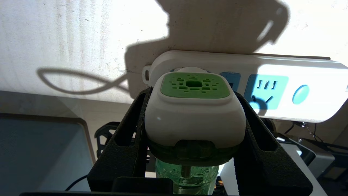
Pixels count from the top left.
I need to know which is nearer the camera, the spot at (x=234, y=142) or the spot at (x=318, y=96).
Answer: the spot at (x=234, y=142)
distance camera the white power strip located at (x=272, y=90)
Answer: around 16.8 cm
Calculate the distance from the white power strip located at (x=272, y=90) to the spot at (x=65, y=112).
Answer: around 131.3 cm
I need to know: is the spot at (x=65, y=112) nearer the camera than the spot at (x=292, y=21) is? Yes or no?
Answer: no
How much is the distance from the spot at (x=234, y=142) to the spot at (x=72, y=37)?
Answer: around 17.2 cm
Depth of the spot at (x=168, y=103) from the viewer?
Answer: around 8.1 cm
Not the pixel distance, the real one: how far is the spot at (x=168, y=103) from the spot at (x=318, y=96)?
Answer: around 17.1 cm
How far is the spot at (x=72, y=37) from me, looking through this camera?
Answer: around 16.8 cm
